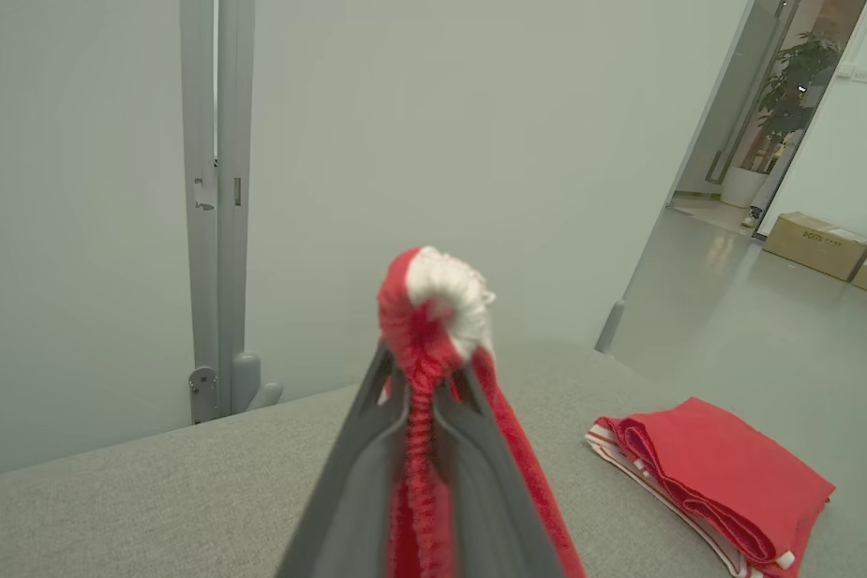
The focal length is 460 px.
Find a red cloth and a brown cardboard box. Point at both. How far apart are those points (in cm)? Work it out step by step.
Red cloth: pixel (731, 479), depth ≈ 36.3 cm
Brown cardboard box: pixel (806, 240), depth ≈ 292.3 cm
Gap in the image plane ≈ 244.7 cm
Depth gap = 292.3 - 36.3 = 256.0 cm
Total distance = √(gap in the image plane² + depth gap²) = √(244.7² + 256.0²) = 354.1 cm
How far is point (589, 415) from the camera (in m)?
0.46
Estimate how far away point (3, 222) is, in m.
0.36
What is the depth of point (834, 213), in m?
2.87
